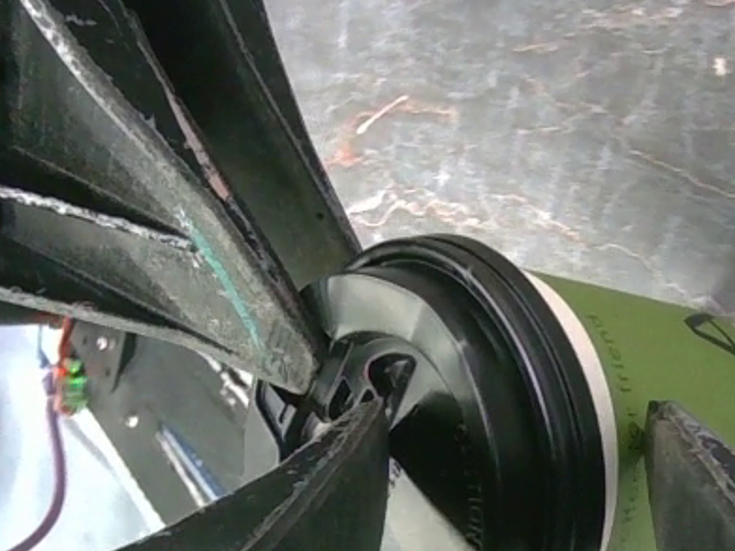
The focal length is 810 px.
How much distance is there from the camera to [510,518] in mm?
125

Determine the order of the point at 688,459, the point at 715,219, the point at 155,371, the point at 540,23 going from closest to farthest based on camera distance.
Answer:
1. the point at 688,459
2. the point at 715,219
3. the point at 540,23
4. the point at 155,371

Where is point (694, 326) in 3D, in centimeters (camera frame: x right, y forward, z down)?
(7.7, 18.1, 1.2)

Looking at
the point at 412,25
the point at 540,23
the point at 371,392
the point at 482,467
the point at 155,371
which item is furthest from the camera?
the point at 155,371

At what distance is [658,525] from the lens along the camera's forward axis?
128 mm

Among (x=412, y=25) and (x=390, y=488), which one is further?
(x=412, y=25)

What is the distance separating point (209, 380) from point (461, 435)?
0.346m

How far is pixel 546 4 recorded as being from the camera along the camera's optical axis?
279 millimetres

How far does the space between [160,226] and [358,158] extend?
205 millimetres

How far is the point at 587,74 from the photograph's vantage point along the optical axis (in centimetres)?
26.5

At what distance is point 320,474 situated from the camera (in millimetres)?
107

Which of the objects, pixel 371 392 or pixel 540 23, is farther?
pixel 540 23

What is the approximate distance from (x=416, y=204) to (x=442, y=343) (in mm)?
199

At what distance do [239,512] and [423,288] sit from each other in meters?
0.059

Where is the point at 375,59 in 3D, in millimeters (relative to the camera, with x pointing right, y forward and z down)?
(5, 353, -90)

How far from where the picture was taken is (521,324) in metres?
0.135

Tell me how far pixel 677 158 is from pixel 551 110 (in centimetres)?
5.4

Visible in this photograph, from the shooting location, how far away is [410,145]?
1.097 feet

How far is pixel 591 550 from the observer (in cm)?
12.8

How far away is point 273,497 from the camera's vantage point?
0.326 feet

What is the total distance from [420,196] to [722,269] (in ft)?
0.449

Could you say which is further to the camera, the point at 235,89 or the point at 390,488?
the point at 235,89

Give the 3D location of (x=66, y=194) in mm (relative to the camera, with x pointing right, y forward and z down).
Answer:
(-55, 166, -15)
